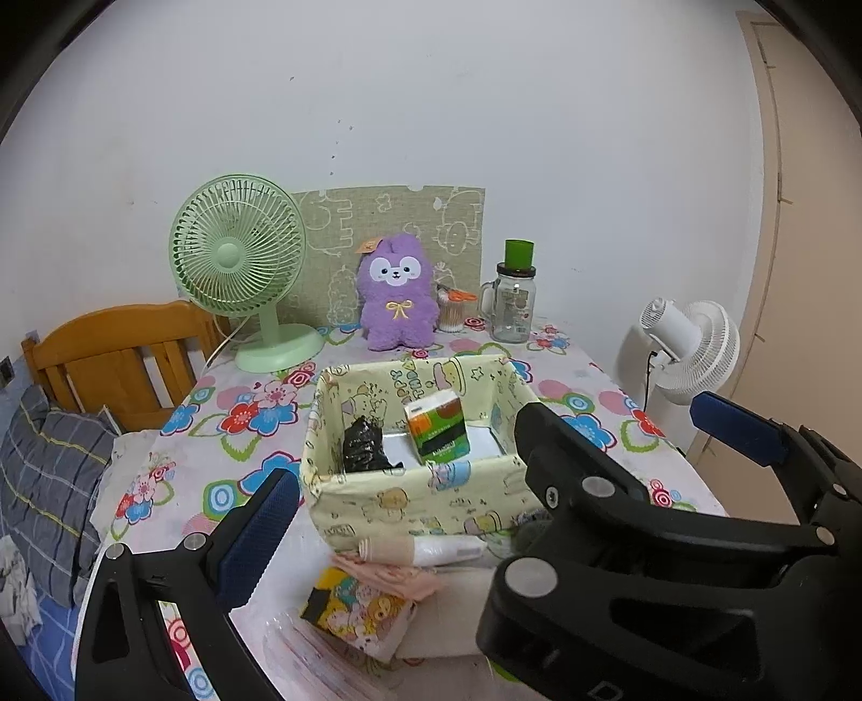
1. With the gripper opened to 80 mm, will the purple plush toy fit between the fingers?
Nope
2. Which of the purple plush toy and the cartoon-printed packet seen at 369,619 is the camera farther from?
The purple plush toy
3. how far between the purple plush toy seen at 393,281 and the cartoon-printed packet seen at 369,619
509 mm
